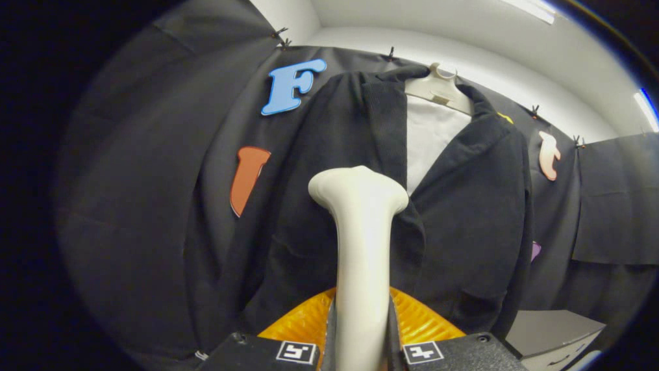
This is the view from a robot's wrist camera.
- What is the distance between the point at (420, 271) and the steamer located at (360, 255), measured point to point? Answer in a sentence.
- The distance is about 14.7 cm.
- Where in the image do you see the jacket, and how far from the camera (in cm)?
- (464, 228), 22.3 cm
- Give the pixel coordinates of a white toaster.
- I can't tell, because I don't see any white toaster.
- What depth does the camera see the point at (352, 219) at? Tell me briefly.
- Somewhere near 14.0 cm.
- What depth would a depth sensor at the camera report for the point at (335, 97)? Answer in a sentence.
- It's about 31.6 cm away.
